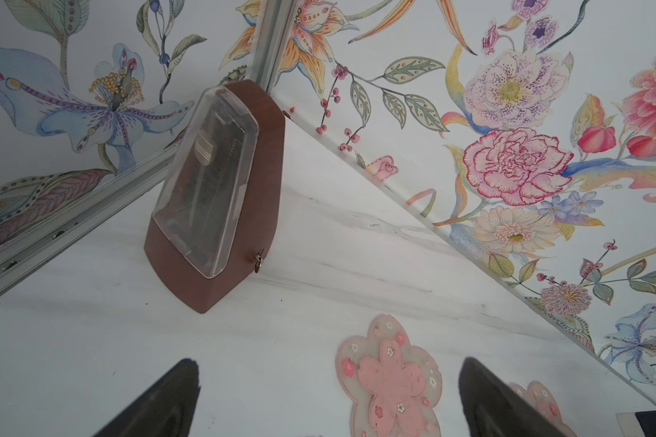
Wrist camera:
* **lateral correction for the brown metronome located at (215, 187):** left
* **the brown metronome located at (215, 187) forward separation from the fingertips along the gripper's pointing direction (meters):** 0.117
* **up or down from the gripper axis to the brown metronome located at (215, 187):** up
